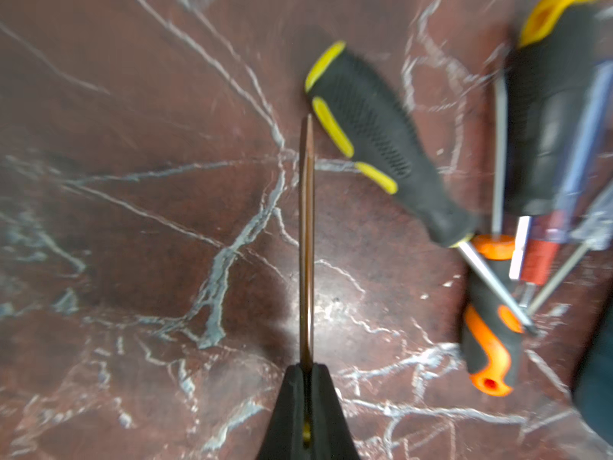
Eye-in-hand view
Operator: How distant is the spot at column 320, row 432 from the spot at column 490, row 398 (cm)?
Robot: 17.2
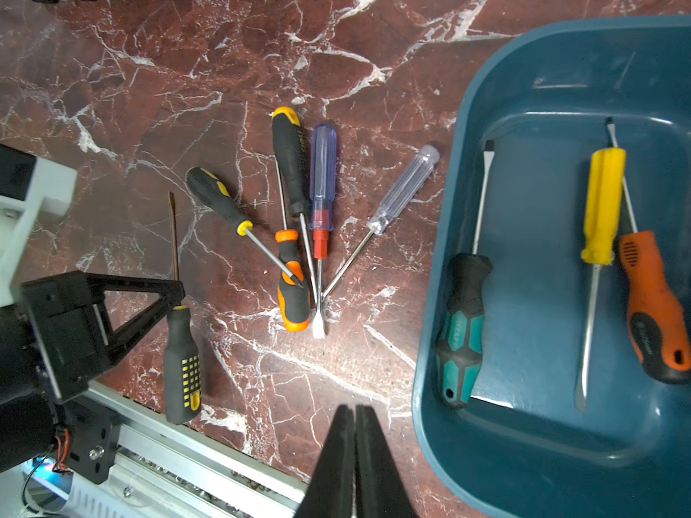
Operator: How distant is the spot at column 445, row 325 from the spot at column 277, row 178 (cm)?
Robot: 18.6
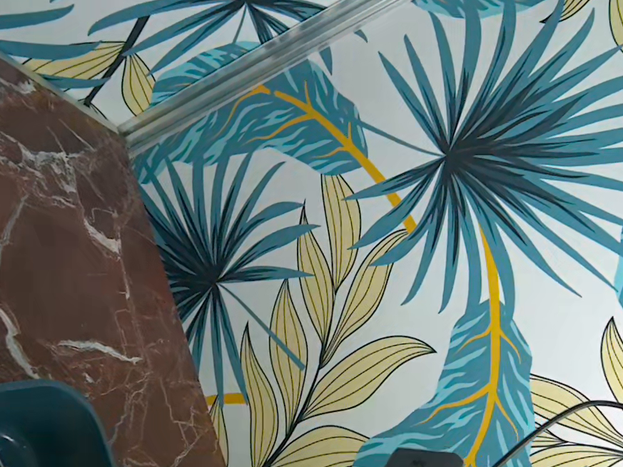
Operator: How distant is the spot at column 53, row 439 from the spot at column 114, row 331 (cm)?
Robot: 19.5
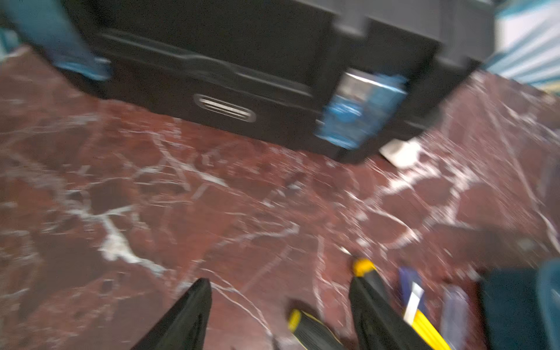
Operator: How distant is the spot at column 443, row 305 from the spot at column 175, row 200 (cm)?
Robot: 33.6
